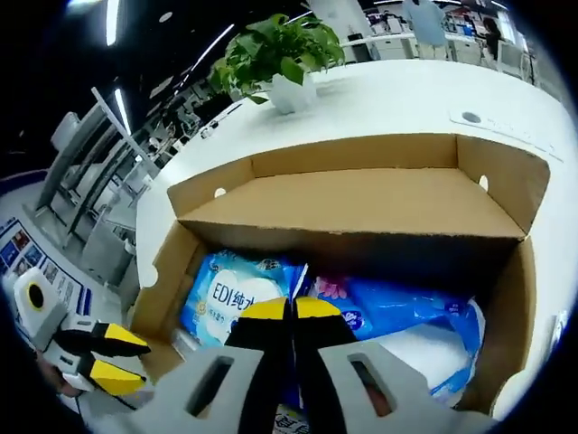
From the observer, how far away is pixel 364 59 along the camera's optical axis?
2.745m

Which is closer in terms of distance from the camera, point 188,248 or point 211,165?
point 188,248

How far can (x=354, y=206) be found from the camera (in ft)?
0.370

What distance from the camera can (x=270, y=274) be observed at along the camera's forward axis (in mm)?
142

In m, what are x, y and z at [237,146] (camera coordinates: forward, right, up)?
(0.531, -0.158, 0.202)

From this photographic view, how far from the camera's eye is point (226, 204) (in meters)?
0.201

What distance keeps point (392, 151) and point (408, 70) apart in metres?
0.524

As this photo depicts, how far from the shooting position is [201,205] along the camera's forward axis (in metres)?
0.228

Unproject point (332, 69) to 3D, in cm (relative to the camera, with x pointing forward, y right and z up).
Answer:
(73.9, 21.5, 72.6)

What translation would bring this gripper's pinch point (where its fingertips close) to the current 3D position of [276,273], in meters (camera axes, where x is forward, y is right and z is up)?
(0.011, -0.021, 0.010)

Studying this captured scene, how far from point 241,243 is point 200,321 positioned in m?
0.104

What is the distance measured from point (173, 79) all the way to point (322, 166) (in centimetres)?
649.5

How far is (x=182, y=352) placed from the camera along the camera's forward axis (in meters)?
0.149

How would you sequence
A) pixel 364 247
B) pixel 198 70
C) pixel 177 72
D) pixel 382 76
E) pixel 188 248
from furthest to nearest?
pixel 198 70, pixel 177 72, pixel 382 76, pixel 188 248, pixel 364 247

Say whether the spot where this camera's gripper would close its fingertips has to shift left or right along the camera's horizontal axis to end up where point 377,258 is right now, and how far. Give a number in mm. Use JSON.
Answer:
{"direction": "right", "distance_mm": 37}

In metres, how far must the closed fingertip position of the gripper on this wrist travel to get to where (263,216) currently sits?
0.062

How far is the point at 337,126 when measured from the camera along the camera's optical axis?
337 millimetres

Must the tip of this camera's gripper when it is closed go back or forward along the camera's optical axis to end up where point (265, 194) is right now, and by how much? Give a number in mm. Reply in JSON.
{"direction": "forward", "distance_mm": 72}

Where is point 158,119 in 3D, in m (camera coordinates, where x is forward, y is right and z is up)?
(4.279, -4.020, 2.868)

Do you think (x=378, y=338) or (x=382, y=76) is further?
(x=382, y=76)

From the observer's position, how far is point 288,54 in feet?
1.102

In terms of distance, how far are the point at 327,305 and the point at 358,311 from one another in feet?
0.097

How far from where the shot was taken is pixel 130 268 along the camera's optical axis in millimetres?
1245

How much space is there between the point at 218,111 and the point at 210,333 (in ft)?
9.873

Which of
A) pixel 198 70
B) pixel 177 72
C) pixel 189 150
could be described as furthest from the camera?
pixel 198 70

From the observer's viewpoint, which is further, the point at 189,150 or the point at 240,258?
the point at 189,150

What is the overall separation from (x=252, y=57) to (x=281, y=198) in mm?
351
